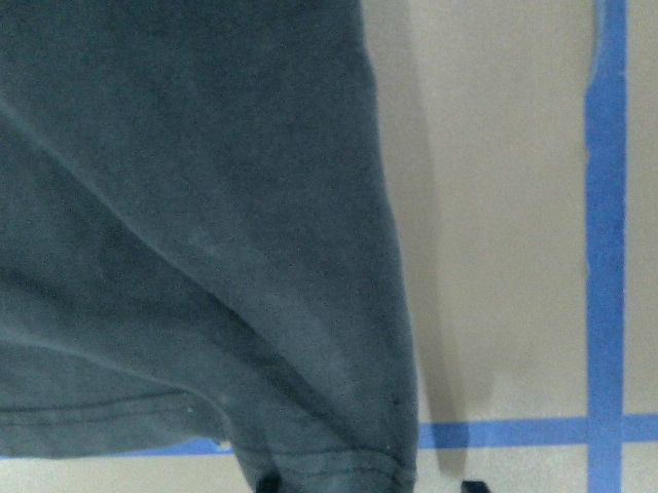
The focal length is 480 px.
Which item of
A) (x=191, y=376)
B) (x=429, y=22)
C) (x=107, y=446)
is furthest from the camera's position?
(x=107, y=446)

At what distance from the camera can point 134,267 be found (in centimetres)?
14.1

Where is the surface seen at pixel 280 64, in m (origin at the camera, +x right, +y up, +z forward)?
(-0.013, 0.046, 0.121)

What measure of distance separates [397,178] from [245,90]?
0.05 m

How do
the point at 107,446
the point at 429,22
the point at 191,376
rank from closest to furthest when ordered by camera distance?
the point at 429,22
the point at 191,376
the point at 107,446

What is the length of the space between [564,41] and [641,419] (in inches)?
4.33

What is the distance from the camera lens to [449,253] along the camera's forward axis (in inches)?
5.33

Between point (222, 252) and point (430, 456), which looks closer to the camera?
point (222, 252)

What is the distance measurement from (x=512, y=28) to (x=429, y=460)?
0.428ft

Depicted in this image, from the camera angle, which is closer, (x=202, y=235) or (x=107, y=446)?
(x=202, y=235)

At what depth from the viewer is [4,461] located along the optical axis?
18.8 cm

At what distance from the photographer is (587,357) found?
13.7 centimetres

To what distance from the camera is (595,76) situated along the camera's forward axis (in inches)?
4.61

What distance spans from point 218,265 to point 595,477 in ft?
0.44

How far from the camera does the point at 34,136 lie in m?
0.13

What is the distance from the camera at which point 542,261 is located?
0.13m

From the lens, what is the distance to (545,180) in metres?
0.13

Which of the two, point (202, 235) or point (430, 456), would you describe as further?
point (430, 456)

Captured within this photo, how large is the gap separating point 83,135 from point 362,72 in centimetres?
7.6

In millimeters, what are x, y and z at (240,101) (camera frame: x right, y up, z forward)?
(-24, 38, 124)

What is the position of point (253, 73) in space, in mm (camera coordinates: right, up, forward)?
(-20, 44, 122)

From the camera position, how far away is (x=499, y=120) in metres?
0.12

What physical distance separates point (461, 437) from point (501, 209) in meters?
0.07
